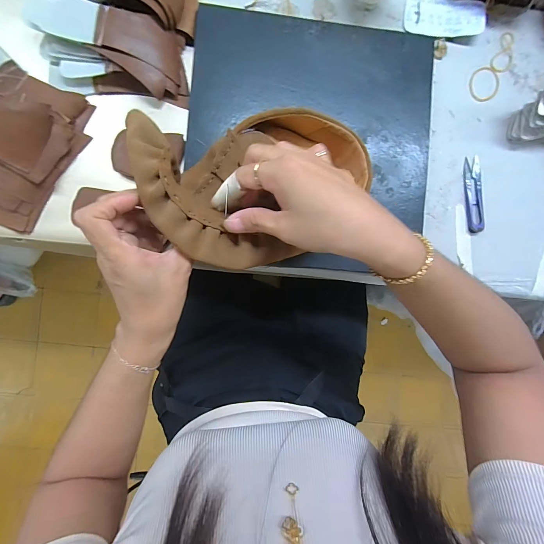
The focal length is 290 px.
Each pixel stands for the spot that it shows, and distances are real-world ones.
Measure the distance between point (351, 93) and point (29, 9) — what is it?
0.375 m

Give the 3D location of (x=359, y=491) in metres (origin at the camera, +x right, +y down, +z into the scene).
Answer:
(0.065, 0.162, 0.215)

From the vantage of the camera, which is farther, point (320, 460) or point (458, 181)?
point (458, 181)

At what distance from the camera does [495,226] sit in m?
0.394

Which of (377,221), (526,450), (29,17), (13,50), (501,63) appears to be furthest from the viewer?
(501,63)

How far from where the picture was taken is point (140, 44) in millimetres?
343

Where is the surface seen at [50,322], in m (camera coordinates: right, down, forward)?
(-0.823, 0.187, 1.084)

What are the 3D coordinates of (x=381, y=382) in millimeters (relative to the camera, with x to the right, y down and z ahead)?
(465, 469, 1243)

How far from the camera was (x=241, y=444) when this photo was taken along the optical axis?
257 millimetres

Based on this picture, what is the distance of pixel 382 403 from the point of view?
122.6 cm

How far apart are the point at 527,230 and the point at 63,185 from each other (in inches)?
24.44

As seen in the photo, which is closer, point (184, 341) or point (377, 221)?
point (377, 221)

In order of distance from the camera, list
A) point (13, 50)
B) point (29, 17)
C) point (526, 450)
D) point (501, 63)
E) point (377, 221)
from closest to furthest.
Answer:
point (377, 221) → point (526, 450) → point (29, 17) → point (13, 50) → point (501, 63)

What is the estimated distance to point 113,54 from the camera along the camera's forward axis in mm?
335

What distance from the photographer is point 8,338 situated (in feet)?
3.482

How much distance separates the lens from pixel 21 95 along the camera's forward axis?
33.7 centimetres

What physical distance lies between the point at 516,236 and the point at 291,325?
0.351 meters

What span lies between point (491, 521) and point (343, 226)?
22.5cm

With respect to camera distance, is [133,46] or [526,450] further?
[133,46]

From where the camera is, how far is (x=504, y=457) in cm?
22.5

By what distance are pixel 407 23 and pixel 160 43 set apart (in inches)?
12.74

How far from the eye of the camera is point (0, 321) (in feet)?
3.411

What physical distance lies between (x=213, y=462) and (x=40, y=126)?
0.408m
